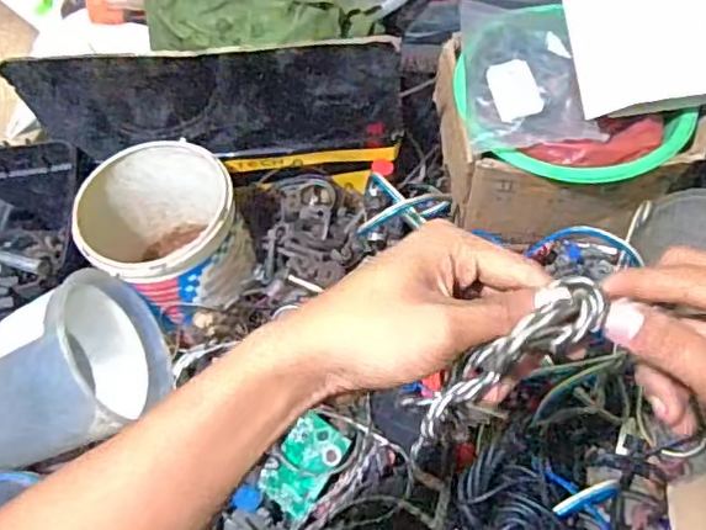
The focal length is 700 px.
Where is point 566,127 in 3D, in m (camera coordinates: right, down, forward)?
(0.237, -0.153, 0.775)

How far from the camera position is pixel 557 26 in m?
0.823

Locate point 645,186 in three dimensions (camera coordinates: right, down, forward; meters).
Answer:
(0.360, -0.096, 0.859)

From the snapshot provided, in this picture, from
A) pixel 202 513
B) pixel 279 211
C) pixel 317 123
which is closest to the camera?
pixel 202 513

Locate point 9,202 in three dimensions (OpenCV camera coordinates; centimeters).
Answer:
(-42.7, -7.7, 86.5)

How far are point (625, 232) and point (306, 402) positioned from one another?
0.726 metres

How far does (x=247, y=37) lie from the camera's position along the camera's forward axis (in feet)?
2.625

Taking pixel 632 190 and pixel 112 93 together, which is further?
pixel 632 190

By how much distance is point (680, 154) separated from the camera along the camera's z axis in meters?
0.773

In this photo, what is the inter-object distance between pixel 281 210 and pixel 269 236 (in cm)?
6.2

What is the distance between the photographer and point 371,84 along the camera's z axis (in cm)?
78.4

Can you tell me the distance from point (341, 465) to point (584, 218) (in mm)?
442

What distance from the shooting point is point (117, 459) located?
296mm

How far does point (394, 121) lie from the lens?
34.48 inches

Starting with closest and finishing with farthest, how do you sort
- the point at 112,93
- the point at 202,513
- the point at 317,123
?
the point at 202,513 < the point at 112,93 < the point at 317,123

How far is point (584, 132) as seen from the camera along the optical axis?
2.564 feet

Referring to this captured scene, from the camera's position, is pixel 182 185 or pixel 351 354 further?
pixel 182 185

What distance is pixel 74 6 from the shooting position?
934mm

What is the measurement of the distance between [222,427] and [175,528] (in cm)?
4.5

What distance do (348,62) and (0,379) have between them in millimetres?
480

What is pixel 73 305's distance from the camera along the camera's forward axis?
0.796 metres

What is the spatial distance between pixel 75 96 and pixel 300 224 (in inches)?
11.66

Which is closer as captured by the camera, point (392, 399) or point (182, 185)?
point (392, 399)
